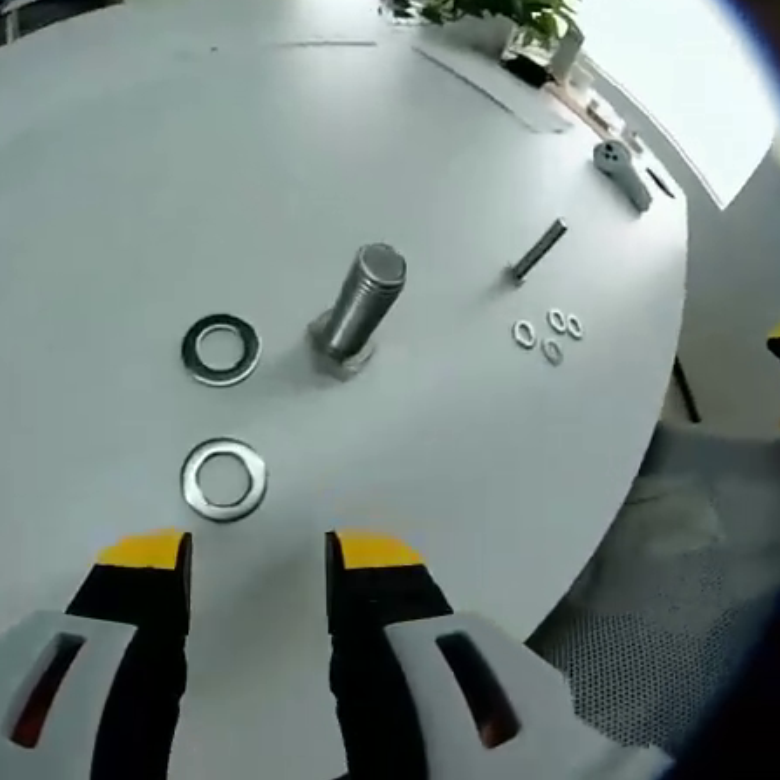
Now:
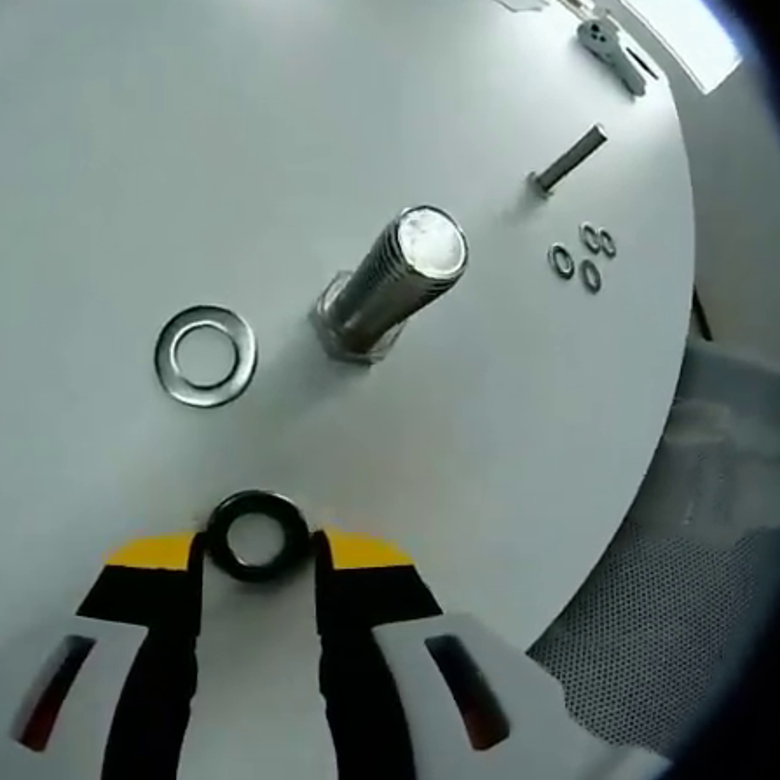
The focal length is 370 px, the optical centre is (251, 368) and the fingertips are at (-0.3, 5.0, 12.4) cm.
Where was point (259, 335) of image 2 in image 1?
[264, 342]
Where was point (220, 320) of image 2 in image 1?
[236, 326]
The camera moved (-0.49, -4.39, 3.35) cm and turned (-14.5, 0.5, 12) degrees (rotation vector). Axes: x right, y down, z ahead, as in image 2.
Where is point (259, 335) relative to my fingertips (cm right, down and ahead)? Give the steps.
In image 1: (264, 342)
Lens distortion: small
Without the rotation = (264, 342) rotated by (14.5, -0.5, -12) degrees = (245, 243)
Shift in y = 243 - 335 = -92 px
Pixels from centre = 243 - 368 = -125 px
Depth = (focal length * move down - pixels from centre * move ahead) / shift = (370 * (-4.39) - (-125) * 3.35) / (-92) = (-1624.3 - (-418.75)) / (-92) = -1205.55 / (-92) = 13.1 cm
Right of the camera = (x - centre x) * depth / focal length = (259 - 251) * 13.1 / 370 = 0.3 cm
Down from the camera = (y - centre y) * depth / focal length = (335 - 368) * 13.1 / 370 = -1.2 cm
From the fingertips = (right, down, depth) - fingertips = (0.3, -1.2, 13.1) - (-0.3, 5.0, 12.4) = (0.6, -6.2, 0.7) cm
Between the fingers? no
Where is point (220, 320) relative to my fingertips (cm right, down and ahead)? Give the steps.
In image 1: (236, 326)
Lens distortion: small
Without the rotation = (236, 326) rotated by (14.5, -0.5, -12) degrees = (213, 232)
Shift in y = 232 - 320 = -88 px
Pixels from centre = 232 - 368 = -136 px
Depth = (focal length * move down - pixels from centre * move ahead) / shift = (370 * (-4.39) - (-136) * 3.35) / (-88) = (-1624.3 - (-455.6)) / (-88) = -1168.7 / (-88) = 13.3 cm
Right of the camera = (x - centre x) * depth / focal length = (220 - 251) * 13.3 / 370 = -1.1 cm
Down from the camera = (y - centre y) * depth / focal length = (320 - 368) * 13.3 / 370 = -1.7 cm
From the fingertips = (right, down, depth) - fingertips = (-1.1, -1.7, 13.3) - (-0.3, 5.0, 12.4) = (-0.8, -6.7, 0.9) cm
Between the fingers? no
